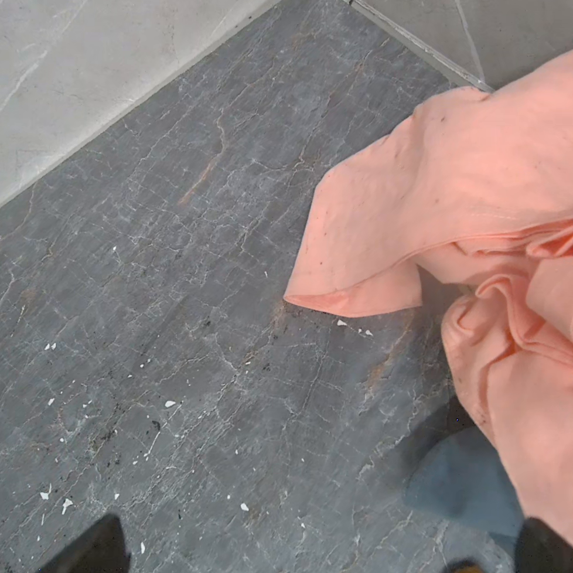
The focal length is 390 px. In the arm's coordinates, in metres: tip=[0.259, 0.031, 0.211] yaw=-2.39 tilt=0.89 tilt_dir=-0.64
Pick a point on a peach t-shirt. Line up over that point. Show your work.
Peach t-shirt: at (545, 212)
Spot straight below the gripper: (382, 502)
Offset right in the picture ≈ 0.106 m
Offset up in the picture ≈ 0.137 m
Picture right, in the arm's axes = (cos(yaw), sin(yaw)) = (cos(-2.39), sin(-2.39)) = (-0.731, -0.683)
Picture up, in the arm's axes = (-sin(yaw), cos(yaw)) = (0.683, -0.731)
Move = offset right * picture right + offset up * picture up = 0.106 * (-0.731, -0.683) + 0.137 * (0.683, -0.731) = (0.016, -0.173) m
Goal = tip + move = (0.259, 0.031) + (0.016, -0.173) = (0.275, -0.142) m
Length of the move = sqrt(0.016^2 + (-0.173)^2) = 0.174 m
Lined up already (within 0.02 m)? 0.174 >= 0.02, so no
